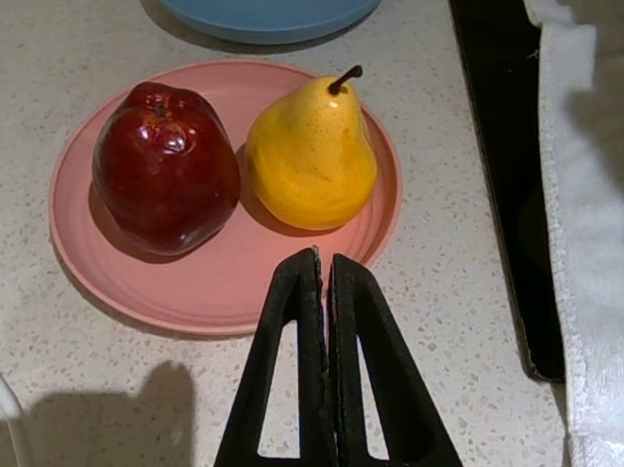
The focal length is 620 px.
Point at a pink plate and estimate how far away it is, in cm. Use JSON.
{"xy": [193, 294], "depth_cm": 33.1}
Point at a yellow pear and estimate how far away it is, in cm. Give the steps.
Pixel: (312, 158)
Opposite edges: (300, 86), (322, 229)
Apparent size = √((322 - 300)² + (229 - 86)²) = 145 px
Actual size ≈ 7.4 cm
Depth = focal length · actual size / apparent size = 620 · 7.4 / 145 = 31.6 cm
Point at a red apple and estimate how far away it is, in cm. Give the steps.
Pixel: (164, 164)
Opposite edges: (123, 100), (209, 237)
Apparent size = √((209 - 123)² + (237 - 100)²) = 162 px
Actual size ≈ 7.8 cm
Depth = focal length · actual size / apparent size = 620 · 7.8 / 162 = 29.9 cm
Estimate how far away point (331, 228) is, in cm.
34.2
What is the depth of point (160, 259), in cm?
34.0
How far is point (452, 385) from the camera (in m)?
0.300
